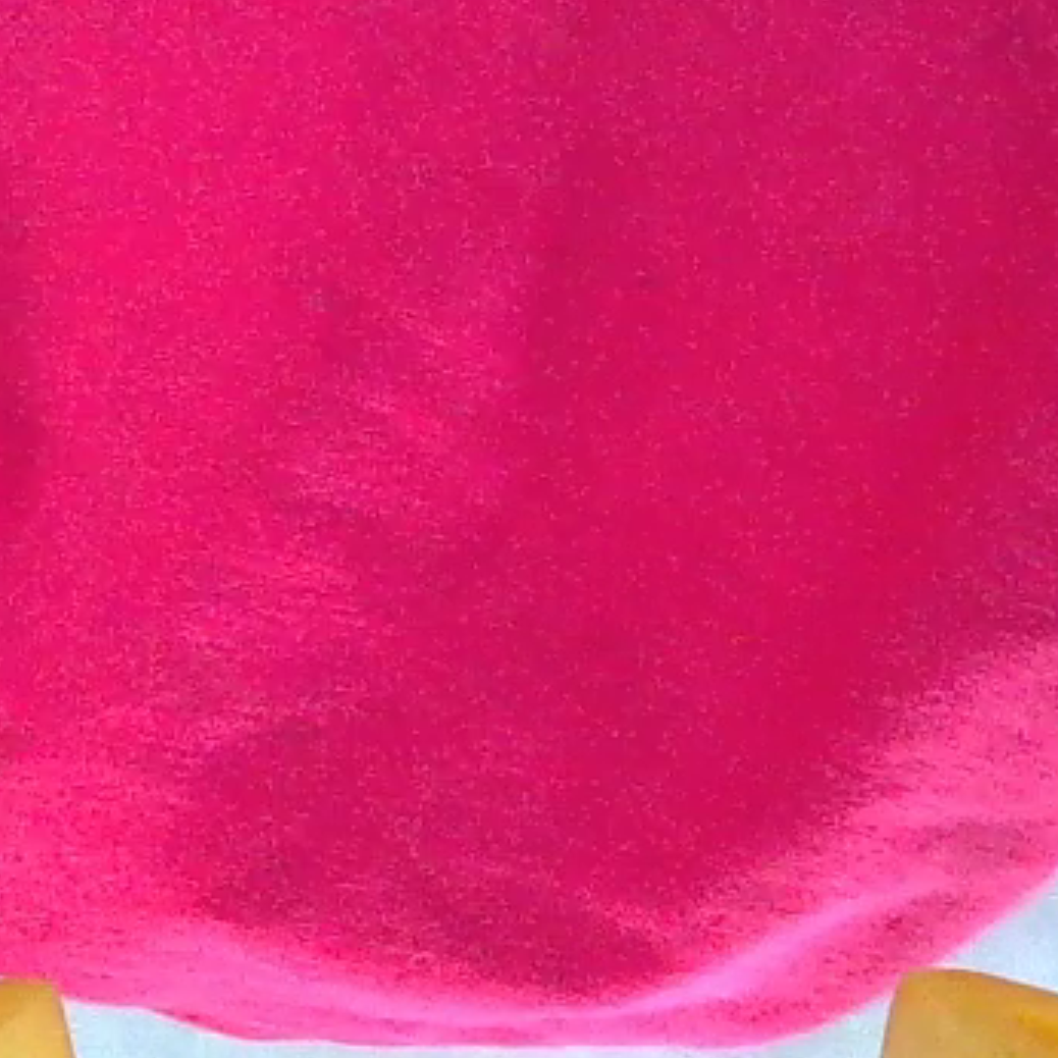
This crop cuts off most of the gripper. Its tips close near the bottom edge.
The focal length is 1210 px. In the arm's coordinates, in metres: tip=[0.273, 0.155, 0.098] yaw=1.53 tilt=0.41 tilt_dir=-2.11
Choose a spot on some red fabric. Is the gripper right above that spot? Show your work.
Red fabric: at (362, 441)
Going straight down, the gripper lands at: (669, 712)
Gap right in the picture ≈ -0.044 m
Gap up in the picture ≈ 0.033 m
Picture right, in the arm's axes = (cos(yaw), sin(yaw)) = (cos(1.53), sin(1.53)) = (0.041, 0.999)
Picture up, in the arm's axes = (-sin(yaw), cos(yaw)) = (-0.999, 0.041)
Move = gap right * picture right + gap up * picture up = -0.044 * (0.041, 0.999) + 0.033 * (-0.999, 0.041) = (-0.035, -0.043) m
New position = tip + move = (0.273, 0.155) + (-0.035, -0.043) = (0.238, 0.112) m
Length of the move = sqrt((-0.035)^2 + (-0.043)^2) = 0.055 m
Lined up (within 0.02 m)? 0.055 >= 0.02, so no
